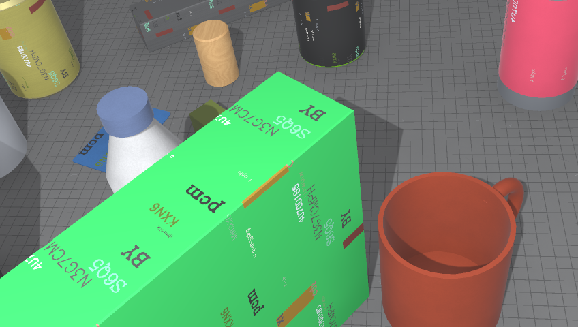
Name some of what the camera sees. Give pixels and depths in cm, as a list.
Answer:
- mug [447,242]: 46.4 cm
- cylinder [216,52]: 61.1 cm

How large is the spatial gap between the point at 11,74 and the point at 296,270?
0.417 metres

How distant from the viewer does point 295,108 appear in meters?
0.339

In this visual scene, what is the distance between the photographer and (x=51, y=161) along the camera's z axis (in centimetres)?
60.1

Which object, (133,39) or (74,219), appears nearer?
(74,219)

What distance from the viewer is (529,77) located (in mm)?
541

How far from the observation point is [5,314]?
275mm

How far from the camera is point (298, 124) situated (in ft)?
1.086

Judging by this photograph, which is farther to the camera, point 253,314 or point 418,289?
point 418,289

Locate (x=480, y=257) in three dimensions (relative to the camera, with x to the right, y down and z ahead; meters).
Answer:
(0.132, 0.064, 0.453)

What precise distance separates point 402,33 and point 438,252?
0.889ft

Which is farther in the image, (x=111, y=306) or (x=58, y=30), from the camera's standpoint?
(x=58, y=30)

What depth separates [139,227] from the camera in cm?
29.8

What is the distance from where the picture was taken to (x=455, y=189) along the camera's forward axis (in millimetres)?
422

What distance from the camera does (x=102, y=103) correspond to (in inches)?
15.02

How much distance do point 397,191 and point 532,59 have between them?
20.0 centimetres

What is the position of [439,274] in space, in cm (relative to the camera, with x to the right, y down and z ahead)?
(8.3, 6.2, 36.6)

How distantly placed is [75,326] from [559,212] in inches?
14.31
